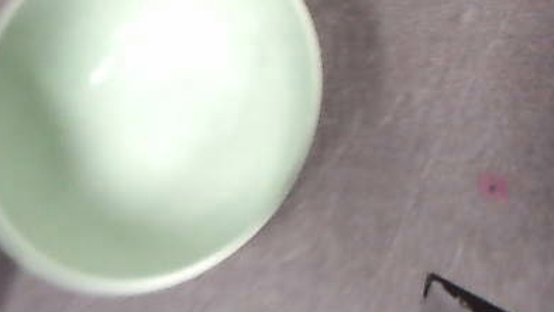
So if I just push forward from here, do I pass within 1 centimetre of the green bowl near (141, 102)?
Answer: no
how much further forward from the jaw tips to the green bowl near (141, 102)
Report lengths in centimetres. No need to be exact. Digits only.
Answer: 16
